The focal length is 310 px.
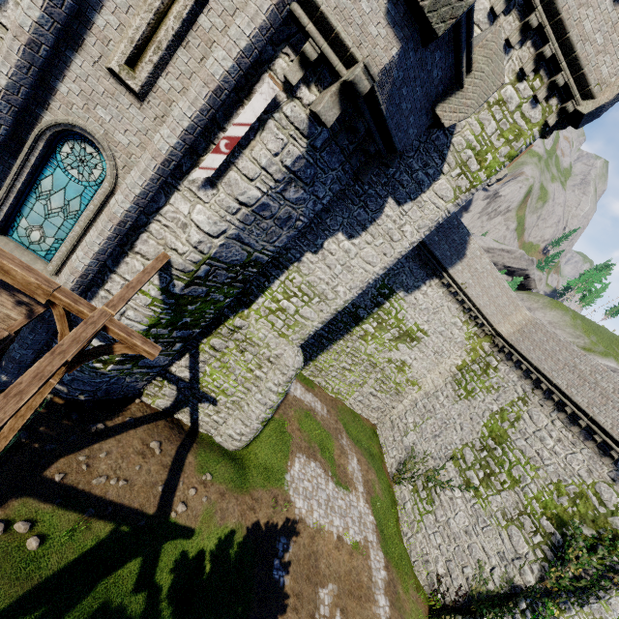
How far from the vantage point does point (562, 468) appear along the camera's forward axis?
1723cm

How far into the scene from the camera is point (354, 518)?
706 inches

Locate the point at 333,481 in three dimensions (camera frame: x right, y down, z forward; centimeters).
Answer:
(144, 1044, 1883)

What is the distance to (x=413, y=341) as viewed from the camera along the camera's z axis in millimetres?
25281

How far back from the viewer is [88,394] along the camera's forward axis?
1121cm

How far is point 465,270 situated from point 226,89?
20045mm

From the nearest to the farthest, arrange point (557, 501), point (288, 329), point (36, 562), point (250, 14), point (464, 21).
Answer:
point (250, 14) < point (464, 21) < point (36, 562) < point (288, 329) < point (557, 501)

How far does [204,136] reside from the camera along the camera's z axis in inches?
292

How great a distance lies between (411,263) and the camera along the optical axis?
22.0 m

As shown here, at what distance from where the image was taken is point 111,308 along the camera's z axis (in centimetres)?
593

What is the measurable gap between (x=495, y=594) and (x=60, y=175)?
25492mm

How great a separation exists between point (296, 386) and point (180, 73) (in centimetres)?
1894

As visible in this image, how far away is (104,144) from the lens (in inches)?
285

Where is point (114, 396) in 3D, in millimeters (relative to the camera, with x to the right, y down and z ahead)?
(-7807, 3468, 12398)

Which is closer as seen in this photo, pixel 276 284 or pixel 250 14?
pixel 250 14

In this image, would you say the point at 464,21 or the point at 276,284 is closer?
the point at 464,21

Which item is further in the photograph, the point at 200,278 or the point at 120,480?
the point at 120,480

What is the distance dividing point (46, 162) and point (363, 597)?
21.0 metres

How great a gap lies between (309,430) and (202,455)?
8.26m

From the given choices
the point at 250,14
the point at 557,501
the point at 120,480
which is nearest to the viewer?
the point at 250,14

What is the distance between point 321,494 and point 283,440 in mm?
3552

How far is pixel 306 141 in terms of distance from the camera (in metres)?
7.76

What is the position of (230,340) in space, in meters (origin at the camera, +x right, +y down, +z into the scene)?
(-3.46, 1.38, 13.60)
